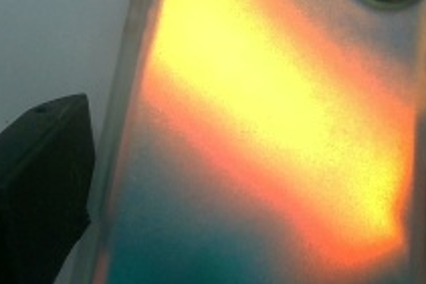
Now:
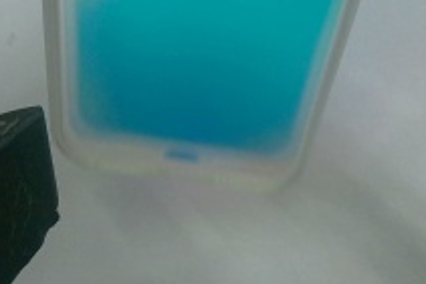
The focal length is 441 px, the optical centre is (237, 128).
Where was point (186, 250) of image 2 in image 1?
out of view
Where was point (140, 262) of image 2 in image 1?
out of view
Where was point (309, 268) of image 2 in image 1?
out of view
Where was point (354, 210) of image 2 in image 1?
out of view
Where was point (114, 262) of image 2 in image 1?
out of view
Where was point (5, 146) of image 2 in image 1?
on the gripper
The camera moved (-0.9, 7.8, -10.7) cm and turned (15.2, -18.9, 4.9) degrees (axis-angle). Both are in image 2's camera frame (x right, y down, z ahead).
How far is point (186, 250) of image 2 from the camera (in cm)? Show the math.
In image 1: out of view, so can't triangulate
Depth ≈ 16.8 cm
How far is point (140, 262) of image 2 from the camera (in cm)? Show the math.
In image 1: out of view, so can't triangulate
Depth ≈ 17.3 cm
